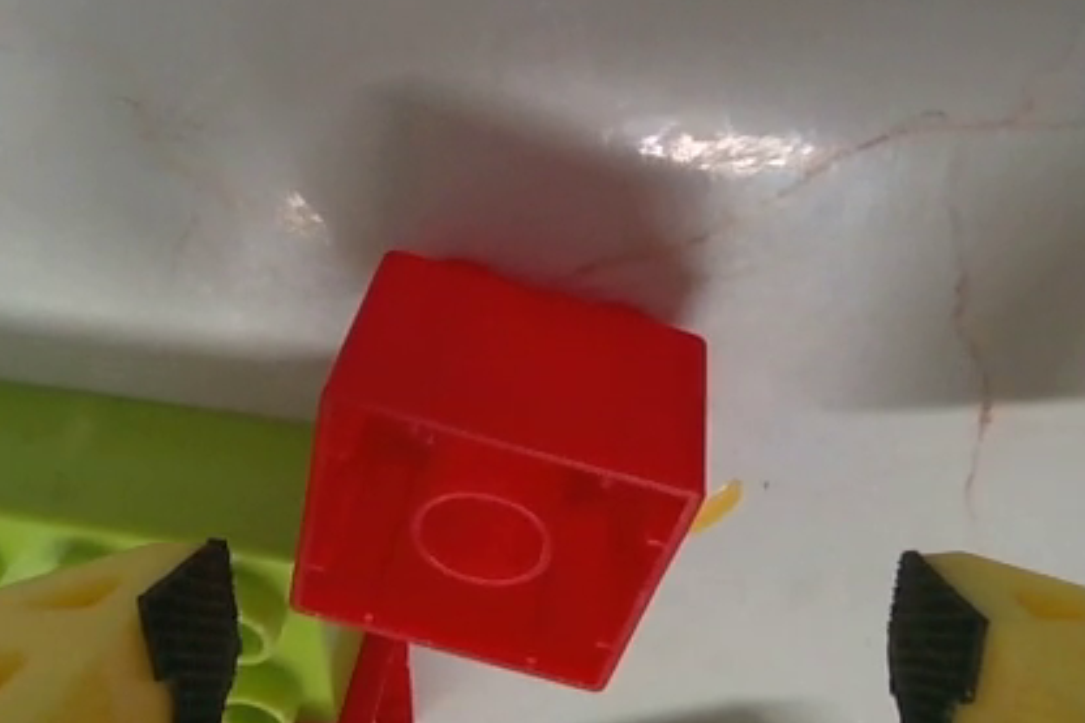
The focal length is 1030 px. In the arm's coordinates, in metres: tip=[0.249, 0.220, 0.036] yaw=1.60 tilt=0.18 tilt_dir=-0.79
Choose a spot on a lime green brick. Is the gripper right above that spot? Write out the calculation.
Lime green brick: pixel (11, 478)
Spot straight below the gripper: (565, 596)
Error right in the picture ≈ -0.061 m
Error up in the picture ≈ -0.004 m
Picture right, in the arm's axes = (cos(yaw), sin(yaw)) = (cos(1.60), sin(1.60)) = (-0.029, 1.000)
Picture up, in the arm's axes = (-sin(yaw), cos(yaw)) = (-1.000, -0.029)
Move = error right * picture right + error up * picture up = -0.061 * (-0.029, 1.000) + (-0.004) * (-1.000, -0.029) = (0.006, -0.061) m
Target = tip + move = (0.249, 0.220) + (0.006, -0.061) = (0.255, 0.159) m
Length of the move = sqrt(0.006^2 + (-0.061)^2) = 0.061 m
Lined up (within 0.02 m)? 0.061 >= 0.02, so no
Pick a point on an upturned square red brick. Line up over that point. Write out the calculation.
Upturned square red brick: pixel (499, 468)
Spot straight below the gripper: (565, 596)
Error right in the picture ≈ -0.007 m
Error up in the picture ≈ 0.015 m
Picture right, in the arm's axes = (cos(yaw), sin(yaw)) = (cos(1.60), sin(1.60)) = (-0.029, 1.000)
Picture up, in the arm's axes = (-sin(yaw), cos(yaw)) = (-1.000, -0.029)
Move = error right * picture right + error up * picture up = -0.007 * (-0.029, 1.000) + 0.015 * (-1.000, -0.029) = (-0.015, -0.007) m
Target = tip + move = (0.249, 0.220) + (-0.015, -0.007) = (0.234, 0.213) m
Length of the move = sqrt((-0.015)^2 + (-0.007)^2) = 0.017 m
Lined up before moving (within 0.02 m)? 0.017 < 0.02, so yes
